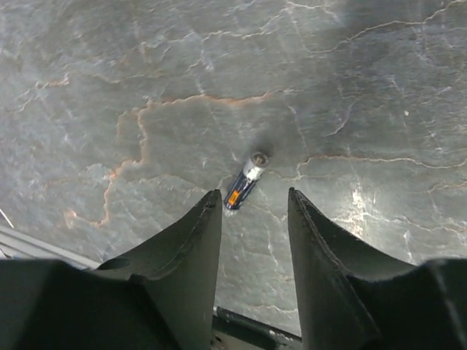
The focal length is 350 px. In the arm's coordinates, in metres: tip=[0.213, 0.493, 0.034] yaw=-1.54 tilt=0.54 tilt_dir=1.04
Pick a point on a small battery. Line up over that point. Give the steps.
Small battery: pixel (245, 180)
Spot straight below the gripper: (275, 170)
Offset right in the image ≈ -0.011 m
Offset up in the image ≈ -0.005 m
Image right, in the arm's axes = (cos(yaw), sin(yaw)) = (cos(-1.54), sin(-1.54)) = (0.031, -1.000)
Image up, in the arm's axes = (-sin(yaw), cos(yaw)) = (1.000, 0.031)
Move = offset right × image right + offset up × image up = -0.011 × (0.031, -1.000) + (-0.005) × (1.000, 0.031) = (-0.005, 0.011) m
Target = tip + move = (0.213, 0.493) + (-0.005, 0.011) = (0.208, 0.504) m
Length of the move = √((-0.005)² + 0.011²) = 0.012 m
Already lined up (within 0.02 m)? 0.012 < 0.02, so yes
